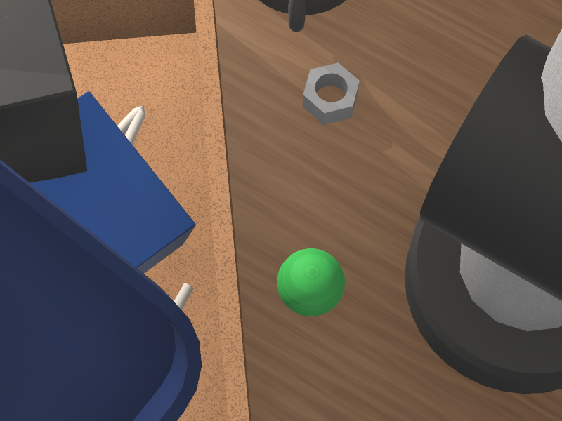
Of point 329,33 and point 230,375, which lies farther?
point 329,33

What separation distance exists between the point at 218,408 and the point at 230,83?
8.39 inches

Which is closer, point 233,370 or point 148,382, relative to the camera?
point 233,370

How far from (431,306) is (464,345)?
2.9 centimetres

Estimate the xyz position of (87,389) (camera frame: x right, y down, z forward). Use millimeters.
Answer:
(-98, 91, 609)

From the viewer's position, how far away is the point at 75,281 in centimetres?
60.4

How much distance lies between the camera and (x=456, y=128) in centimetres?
76.6

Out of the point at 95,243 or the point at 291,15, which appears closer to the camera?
the point at 95,243

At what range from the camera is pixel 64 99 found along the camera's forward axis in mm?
602

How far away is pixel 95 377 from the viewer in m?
0.609

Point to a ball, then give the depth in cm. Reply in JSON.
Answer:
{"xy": [310, 282], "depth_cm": 68.6}

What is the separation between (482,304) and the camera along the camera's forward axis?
26.72 inches

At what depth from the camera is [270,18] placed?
79.6 centimetres

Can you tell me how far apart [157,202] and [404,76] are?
0.194 m

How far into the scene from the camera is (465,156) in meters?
0.549

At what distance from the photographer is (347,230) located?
0.740m

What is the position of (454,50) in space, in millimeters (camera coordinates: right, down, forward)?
(113, -105, 787)

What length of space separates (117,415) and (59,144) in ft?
0.483
